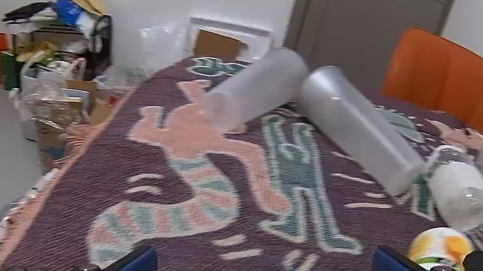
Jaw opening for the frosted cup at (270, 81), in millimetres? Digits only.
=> 63
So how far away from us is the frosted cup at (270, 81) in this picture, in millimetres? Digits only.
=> 410
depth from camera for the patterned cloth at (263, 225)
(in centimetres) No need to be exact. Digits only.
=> 28
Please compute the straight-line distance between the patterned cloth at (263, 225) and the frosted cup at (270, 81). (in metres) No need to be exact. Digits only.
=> 0.21
